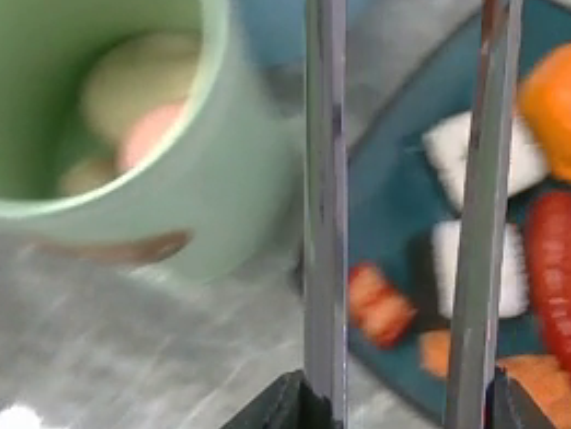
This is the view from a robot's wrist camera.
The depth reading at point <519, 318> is 35.0 cm.
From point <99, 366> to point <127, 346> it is 1.5 cm.
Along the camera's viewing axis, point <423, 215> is 36.5 cm out.
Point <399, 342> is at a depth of 35.4 cm.
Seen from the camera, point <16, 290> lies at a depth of 40.0 cm.
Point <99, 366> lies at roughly 38.8 cm from the camera.
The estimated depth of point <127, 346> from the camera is 38.9 cm.
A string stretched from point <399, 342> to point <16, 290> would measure 17.1 cm.
